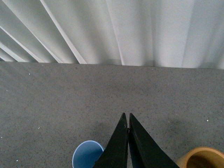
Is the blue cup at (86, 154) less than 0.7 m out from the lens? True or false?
True
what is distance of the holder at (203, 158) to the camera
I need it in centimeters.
29.5 cm
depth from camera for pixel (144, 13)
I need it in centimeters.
38.5 cm
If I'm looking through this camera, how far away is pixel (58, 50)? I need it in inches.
23.4 in
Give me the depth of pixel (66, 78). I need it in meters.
0.610 m
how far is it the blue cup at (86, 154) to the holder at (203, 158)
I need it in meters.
0.265 m
